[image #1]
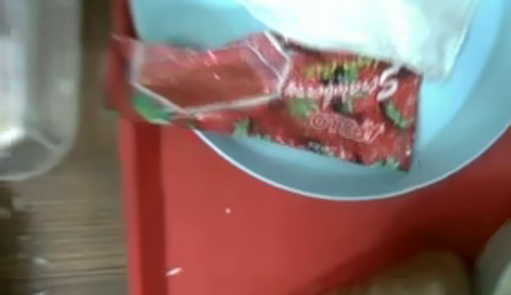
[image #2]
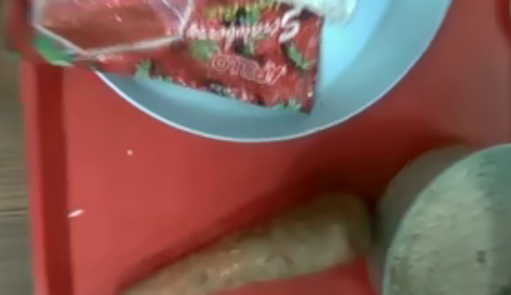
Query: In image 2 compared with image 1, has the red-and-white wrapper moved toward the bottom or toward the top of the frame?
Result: toward the top
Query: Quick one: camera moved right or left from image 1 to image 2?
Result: right
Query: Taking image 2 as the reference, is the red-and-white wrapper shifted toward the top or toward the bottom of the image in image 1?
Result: toward the bottom
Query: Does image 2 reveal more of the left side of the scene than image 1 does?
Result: no
